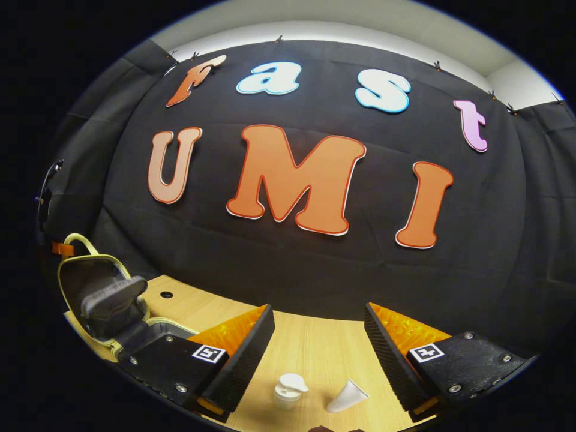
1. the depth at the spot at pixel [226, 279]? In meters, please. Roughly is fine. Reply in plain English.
I'd say 0.61 metres.
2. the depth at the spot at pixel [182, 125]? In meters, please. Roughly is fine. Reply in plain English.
I'd say 0.56 metres.
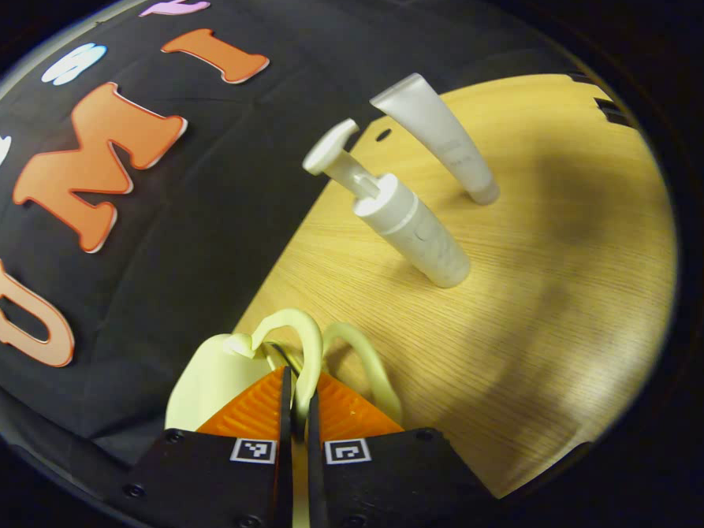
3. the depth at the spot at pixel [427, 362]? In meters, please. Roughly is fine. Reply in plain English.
I'd say 0.22 metres.
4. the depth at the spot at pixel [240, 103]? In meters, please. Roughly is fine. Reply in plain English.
I'd say 0.47 metres.
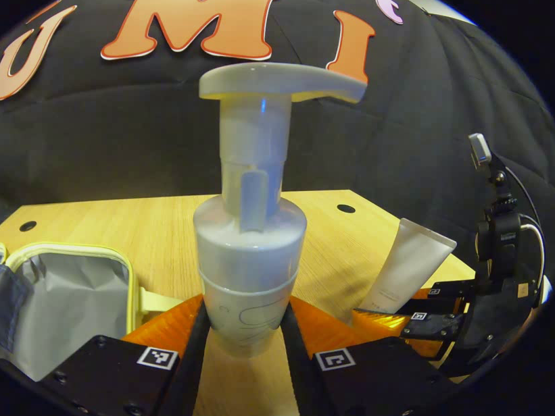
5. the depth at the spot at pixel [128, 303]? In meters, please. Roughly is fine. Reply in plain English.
I'd say 0.15 metres.
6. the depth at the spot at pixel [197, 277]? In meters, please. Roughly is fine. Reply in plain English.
I'd say 0.30 metres.
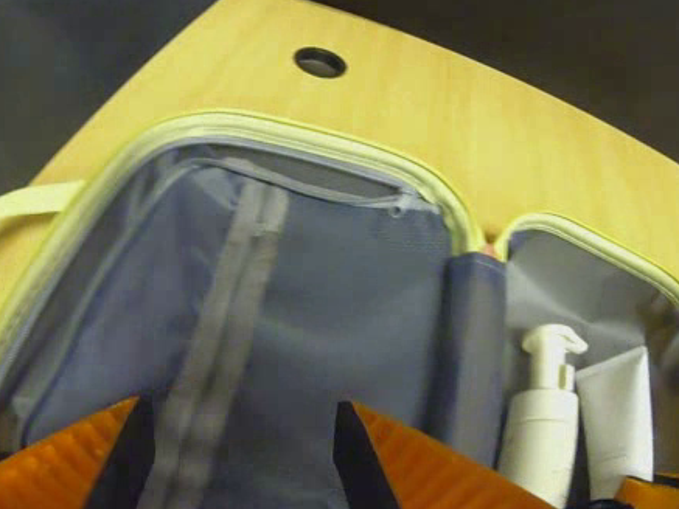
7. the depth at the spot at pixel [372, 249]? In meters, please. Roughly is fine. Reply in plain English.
I'd say 0.36 metres.
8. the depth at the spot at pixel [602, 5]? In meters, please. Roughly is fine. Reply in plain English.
I'd say 0.41 metres.
